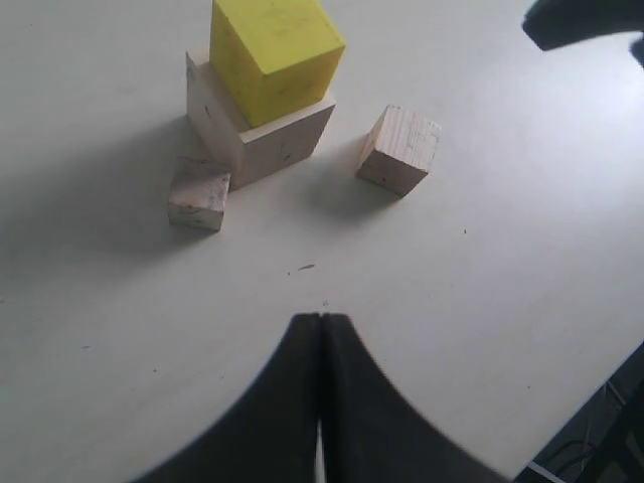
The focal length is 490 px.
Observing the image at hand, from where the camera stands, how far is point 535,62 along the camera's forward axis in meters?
0.541

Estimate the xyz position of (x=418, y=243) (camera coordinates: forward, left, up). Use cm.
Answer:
(42.5, -8.4, -2.1)

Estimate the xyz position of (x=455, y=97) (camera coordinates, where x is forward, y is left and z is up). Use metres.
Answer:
(0.496, -0.135, 0.121)

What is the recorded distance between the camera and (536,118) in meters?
0.512

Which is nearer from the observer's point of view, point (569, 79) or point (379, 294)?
point (379, 294)

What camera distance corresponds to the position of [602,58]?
1.865 feet

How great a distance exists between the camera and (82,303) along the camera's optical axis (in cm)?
34.5

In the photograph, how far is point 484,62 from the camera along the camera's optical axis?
52.3 centimetres

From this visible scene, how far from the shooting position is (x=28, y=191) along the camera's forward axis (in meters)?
0.364

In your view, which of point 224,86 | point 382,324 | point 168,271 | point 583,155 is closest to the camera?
point 224,86

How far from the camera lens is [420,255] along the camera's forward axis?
0.422 m

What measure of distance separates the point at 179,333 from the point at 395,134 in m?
0.225

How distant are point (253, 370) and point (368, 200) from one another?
6.71 inches

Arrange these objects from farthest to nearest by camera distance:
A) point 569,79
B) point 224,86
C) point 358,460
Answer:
point 569,79 → point 224,86 → point 358,460

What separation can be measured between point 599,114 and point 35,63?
1.781ft

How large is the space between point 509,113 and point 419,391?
0.294 m

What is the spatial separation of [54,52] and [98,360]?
0.828 ft

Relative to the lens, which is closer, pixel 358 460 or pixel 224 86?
pixel 358 460

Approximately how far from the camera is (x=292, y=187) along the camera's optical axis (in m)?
0.416

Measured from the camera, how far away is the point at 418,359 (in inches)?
15.25

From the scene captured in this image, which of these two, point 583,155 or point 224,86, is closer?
point 224,86

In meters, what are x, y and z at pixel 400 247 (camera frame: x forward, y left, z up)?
(0.420, -0.069, -0.024)

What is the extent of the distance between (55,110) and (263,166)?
168 mm
